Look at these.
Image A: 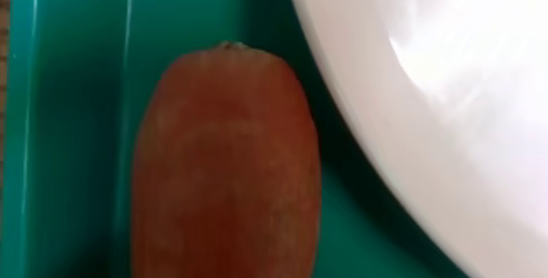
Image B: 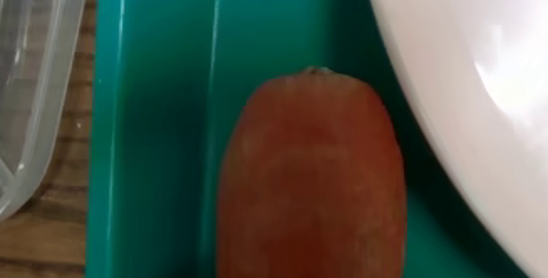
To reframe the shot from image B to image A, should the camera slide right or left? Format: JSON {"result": "right"}
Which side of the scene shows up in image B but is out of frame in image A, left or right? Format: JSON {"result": "left"}
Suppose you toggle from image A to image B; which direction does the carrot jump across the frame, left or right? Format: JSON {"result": "right"}
